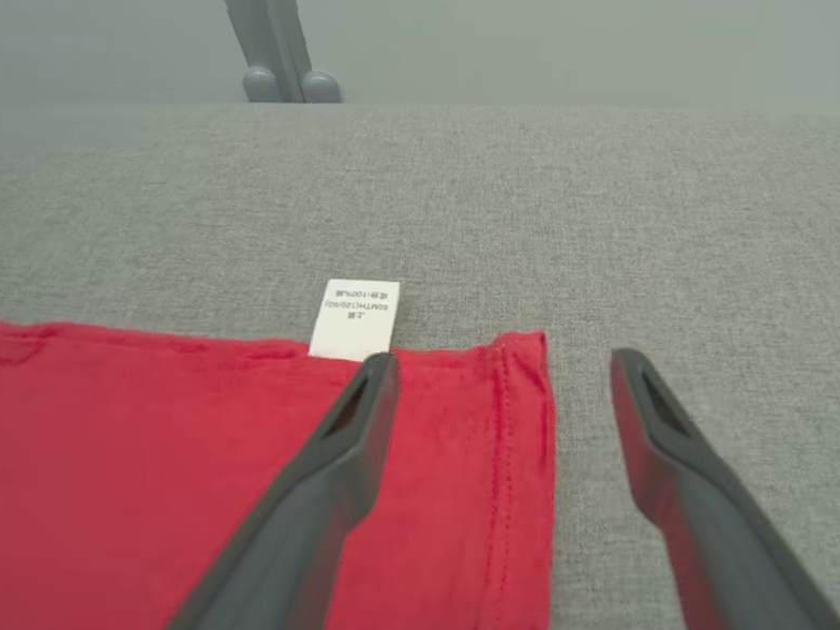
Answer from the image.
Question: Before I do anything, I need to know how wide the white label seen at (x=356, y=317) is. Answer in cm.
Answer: 2.7cm

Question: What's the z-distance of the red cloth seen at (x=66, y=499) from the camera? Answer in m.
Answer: 0.153m

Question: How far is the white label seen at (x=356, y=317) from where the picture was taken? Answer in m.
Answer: 0.186m

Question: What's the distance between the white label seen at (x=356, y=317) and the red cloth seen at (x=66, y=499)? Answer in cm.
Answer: 10.1cm

